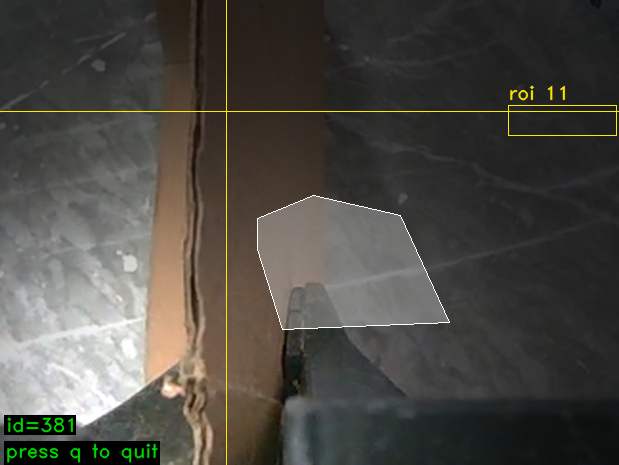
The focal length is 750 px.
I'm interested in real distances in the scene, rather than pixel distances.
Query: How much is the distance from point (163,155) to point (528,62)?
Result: 17.9 cm
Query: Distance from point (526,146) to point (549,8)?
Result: 7.2 cm
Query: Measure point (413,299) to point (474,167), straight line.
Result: 6.6 cm
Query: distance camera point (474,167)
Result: 33.6 cm
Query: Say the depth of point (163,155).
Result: 36.5 cm
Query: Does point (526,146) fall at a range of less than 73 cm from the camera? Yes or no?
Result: yes
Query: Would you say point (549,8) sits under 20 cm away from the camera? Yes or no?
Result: no
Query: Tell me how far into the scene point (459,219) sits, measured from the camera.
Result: 33.0 cm
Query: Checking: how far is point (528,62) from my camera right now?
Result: 34.5 cm
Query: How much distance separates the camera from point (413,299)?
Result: 32.4 cm
